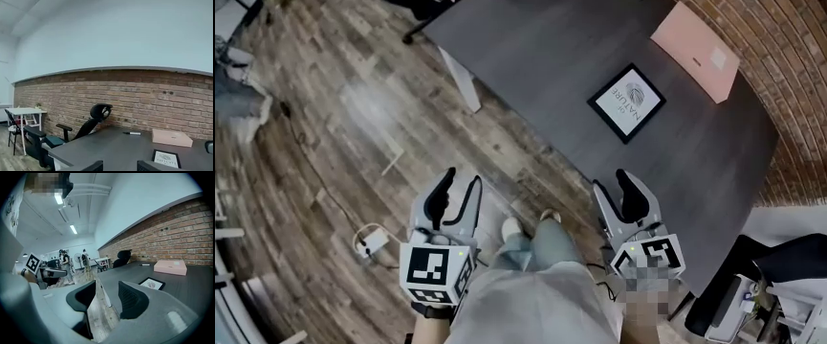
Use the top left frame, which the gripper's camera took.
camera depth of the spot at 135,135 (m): 0.761
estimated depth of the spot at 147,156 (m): 0.404
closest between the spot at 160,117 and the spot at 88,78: spot at 160,117
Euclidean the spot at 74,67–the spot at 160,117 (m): 1.203
